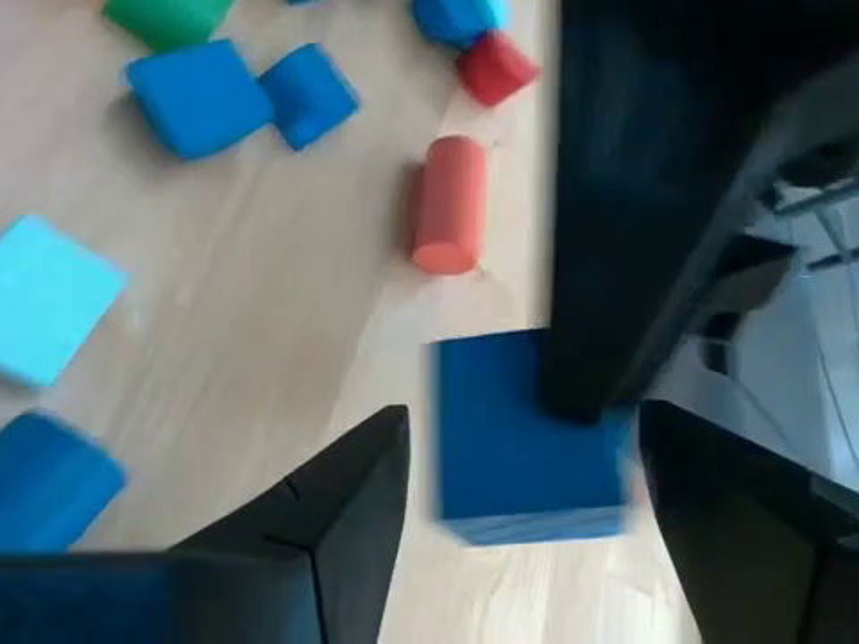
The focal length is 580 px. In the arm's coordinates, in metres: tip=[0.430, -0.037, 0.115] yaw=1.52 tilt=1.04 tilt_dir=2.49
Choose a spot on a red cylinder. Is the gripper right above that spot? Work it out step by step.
Red cylinder: at (451, 179)
Spot straight below the gripper: (519, 422)
Gap right in the image: about 0.063 m (measured parallel to the ground, though from here the point appears left of the landing spot)
Gap up in the image: about 0.142 m
Image right, in the arm's axes = (cos(yaw), sin(yaw)) = (cos(1.52), sin(1.52)) = (0.051, 0.999)
Image up, in the arm's axes = (-sin(yaw), cos(yaw)) = (-0.999, 0.051)
Move = gap right * image right + gap up * image up = 0.063 * (0.051, 0.999) + 0.142 * (-0.999, 0.051) = (-0.139, 0.070) m
Target = tip + move = (0.430, -0.037) + (-0.139, 0.070) = (0.291, 0.033) m
Distance to move = sqrt((-0.139)^2 + 0.070^2) = 0.156 m
Lined up (within 0.02 m)? 0.156 >= 0.02, so no
